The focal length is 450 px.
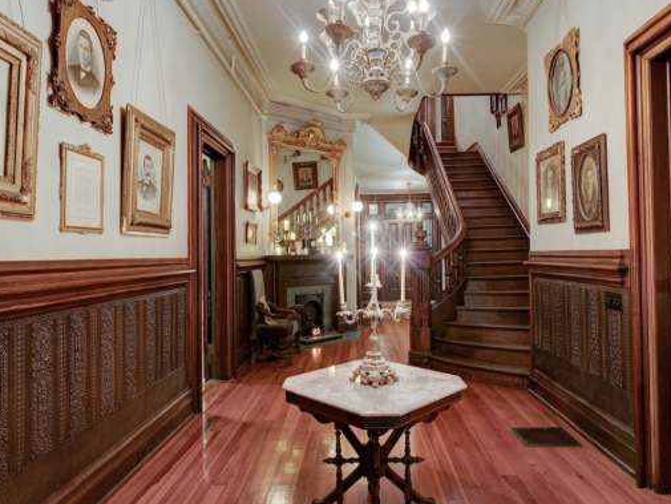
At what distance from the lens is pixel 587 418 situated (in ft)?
10.1

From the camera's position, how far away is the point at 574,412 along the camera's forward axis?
10.8 ft

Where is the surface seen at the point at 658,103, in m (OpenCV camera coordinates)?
(1.80, -0.83, 2.42)

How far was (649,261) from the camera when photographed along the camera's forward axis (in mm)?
2439

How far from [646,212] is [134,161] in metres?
3.06

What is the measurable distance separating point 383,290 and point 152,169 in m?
9.93

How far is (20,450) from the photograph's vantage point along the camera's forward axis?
193cm

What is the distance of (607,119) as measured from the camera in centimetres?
282

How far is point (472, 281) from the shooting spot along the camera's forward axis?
5.42m

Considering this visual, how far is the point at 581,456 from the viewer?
2865 millimetres

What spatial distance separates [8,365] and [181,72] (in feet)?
8.49

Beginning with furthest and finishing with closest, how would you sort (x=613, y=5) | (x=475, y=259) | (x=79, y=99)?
(x=475, y=259)
(x=613, y=5)
(x=79, y=99)

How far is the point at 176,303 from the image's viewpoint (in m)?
3.48

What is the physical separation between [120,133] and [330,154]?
4965 mm

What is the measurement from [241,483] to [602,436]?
2321 millimetres

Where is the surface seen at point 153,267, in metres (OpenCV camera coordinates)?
(-1.24, 0.11, 3.07)

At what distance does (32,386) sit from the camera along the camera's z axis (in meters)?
1.99

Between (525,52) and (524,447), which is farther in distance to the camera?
(525,52)

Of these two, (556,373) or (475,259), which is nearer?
(556,373)

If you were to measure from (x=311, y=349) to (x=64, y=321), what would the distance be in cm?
449

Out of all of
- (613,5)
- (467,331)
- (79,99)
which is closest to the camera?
(79,99)

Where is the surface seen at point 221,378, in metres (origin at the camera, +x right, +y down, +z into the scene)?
(-1.22, 1.35, 4.81)

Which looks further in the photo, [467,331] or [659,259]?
[467,331]
